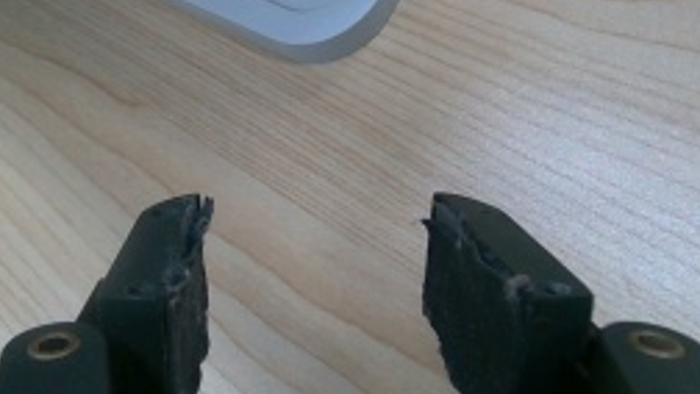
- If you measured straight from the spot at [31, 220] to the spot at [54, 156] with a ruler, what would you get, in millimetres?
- Around 22 mm
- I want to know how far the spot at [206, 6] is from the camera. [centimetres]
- Around 16.9 cm
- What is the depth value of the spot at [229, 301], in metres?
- Around 0.162 m
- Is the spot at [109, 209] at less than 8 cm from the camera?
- No
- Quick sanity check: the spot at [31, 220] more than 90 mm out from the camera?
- Yes
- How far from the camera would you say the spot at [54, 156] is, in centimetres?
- Around 18.8 cm
